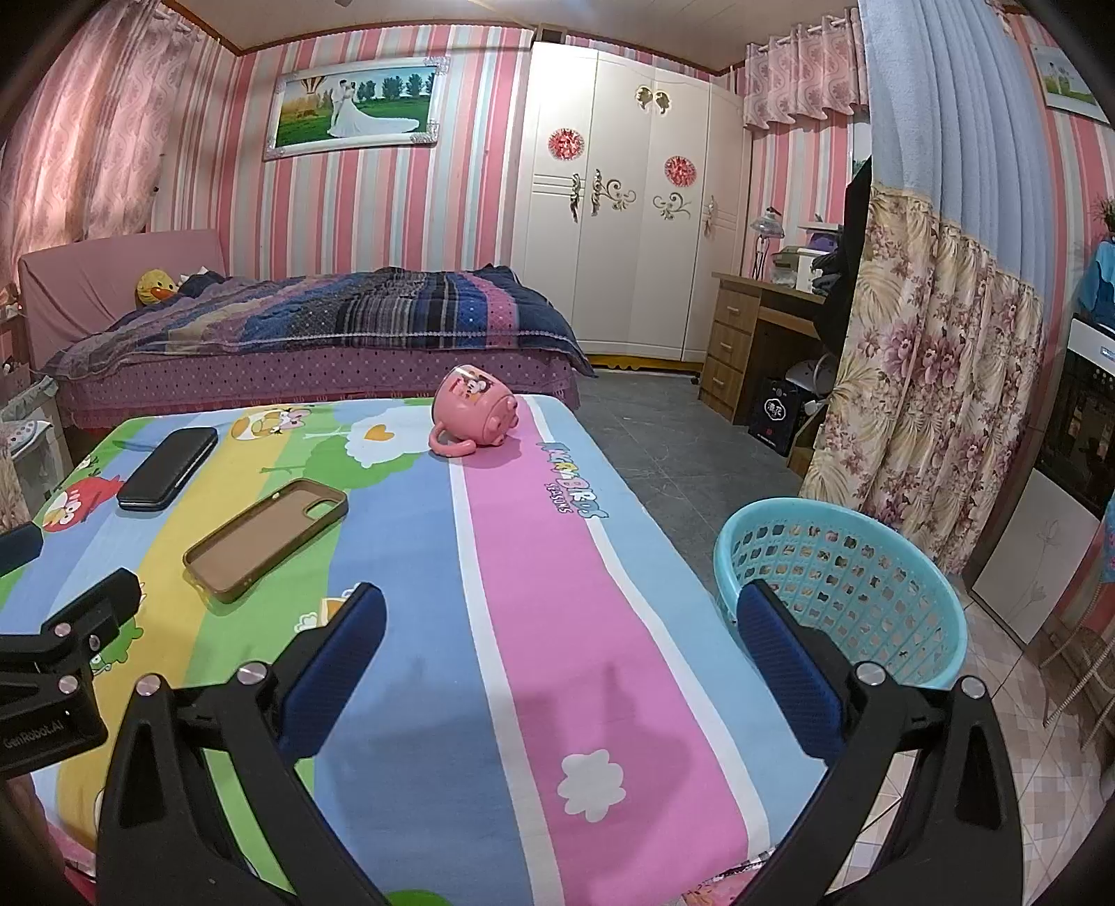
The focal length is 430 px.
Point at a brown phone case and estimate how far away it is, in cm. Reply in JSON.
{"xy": [257, 539], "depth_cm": 27.4}
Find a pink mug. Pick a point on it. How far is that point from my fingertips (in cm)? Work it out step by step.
Where the fingertips would meet: pixel (562, 576), depth ≈ 12.9 cm
Pink mug: pixel (474, 404), depth ≈ 42.4 cm
Ahead = object depth - fingertip depth = 42.4 - 12.9 = 29.5 cm
Right of the fingertips ≈ -8.6 cm
Down from the fingertips ≈ -9.0 cm
Distance = sqrt(ahead^2 + right^2 + down^2) = sqrt(29.5^2 + (-8.6)^2 + (-9.0)^2) = 32.0 cm
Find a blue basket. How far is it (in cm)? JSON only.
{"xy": [849, 577], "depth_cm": 37.1}
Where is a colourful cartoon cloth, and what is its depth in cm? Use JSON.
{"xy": [559, 727], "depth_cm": 18.9}
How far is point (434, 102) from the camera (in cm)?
213.7
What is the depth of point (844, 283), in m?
1.20
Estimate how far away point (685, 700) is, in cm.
20.5
